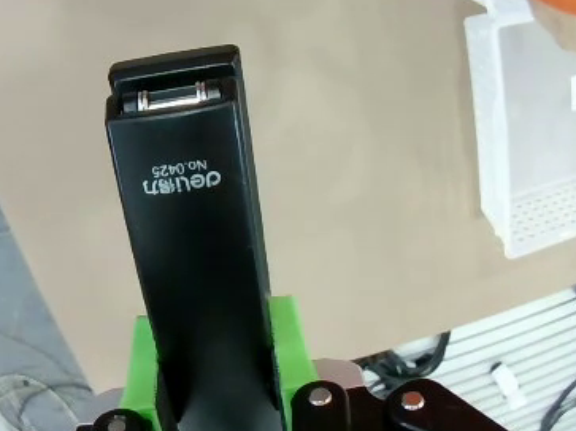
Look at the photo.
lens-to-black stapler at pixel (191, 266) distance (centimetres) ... 12
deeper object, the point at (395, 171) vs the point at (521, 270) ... point at (521, 270)
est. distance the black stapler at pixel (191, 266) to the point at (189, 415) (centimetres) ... 4
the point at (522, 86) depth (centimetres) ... 54
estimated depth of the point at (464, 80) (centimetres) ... 52
